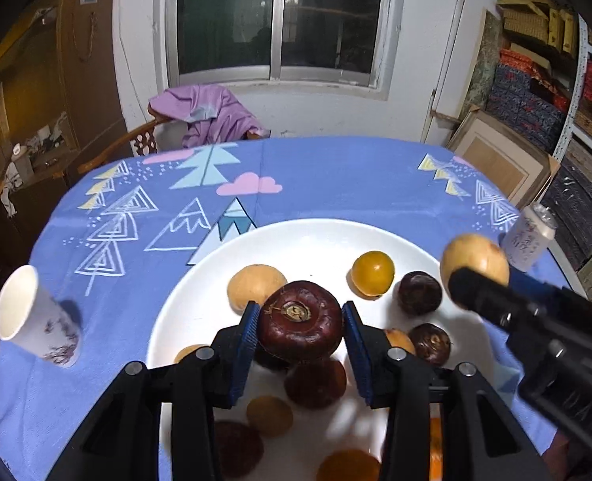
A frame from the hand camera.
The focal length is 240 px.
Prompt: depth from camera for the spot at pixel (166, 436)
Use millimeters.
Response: 92mm or so.

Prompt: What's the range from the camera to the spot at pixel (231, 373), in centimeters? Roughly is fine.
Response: Its depth is about 7cm.

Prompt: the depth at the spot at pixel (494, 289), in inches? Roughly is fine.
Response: 3in from the camera.

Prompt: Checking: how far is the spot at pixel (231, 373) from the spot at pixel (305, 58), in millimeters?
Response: Around 1349mm.

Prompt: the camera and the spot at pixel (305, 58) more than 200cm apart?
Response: Nope

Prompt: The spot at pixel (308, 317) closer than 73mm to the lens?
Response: Nope

